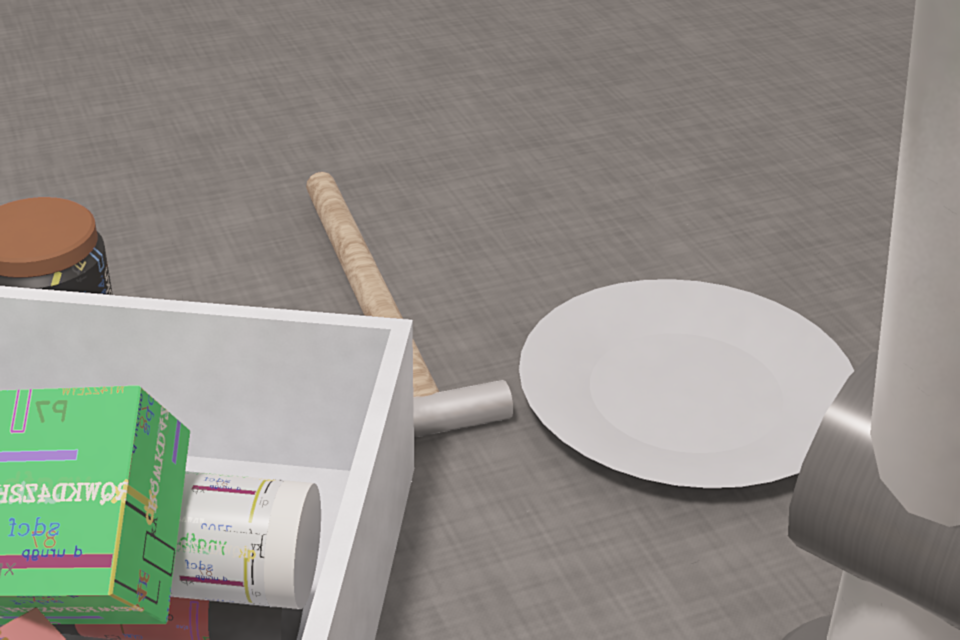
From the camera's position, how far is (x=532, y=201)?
1193mm

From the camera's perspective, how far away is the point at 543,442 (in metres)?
0.932

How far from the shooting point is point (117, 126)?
1291mm

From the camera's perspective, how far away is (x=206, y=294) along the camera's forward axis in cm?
106.8

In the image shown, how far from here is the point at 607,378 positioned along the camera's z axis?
0.984 m

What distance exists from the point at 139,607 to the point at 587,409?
400 mm

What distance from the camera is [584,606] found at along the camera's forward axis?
81.2 cm

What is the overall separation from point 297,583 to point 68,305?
26.2 cm

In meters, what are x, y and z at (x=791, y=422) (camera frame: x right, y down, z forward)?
(0.213, 0.070, 0.943)

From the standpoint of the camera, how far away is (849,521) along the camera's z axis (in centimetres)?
60.9

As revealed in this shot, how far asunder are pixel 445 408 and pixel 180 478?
0.889ft

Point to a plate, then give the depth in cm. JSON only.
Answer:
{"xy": [683, 381], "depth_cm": 98.3}

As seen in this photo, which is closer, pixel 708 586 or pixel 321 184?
pixel 708 586

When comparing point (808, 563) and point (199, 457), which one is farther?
point (199, 457)

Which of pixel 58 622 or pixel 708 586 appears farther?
pixel 708 586

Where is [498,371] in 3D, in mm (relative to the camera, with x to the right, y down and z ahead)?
(13, 37, 995)

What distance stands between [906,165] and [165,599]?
395 millimetres

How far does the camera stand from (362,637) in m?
0.741
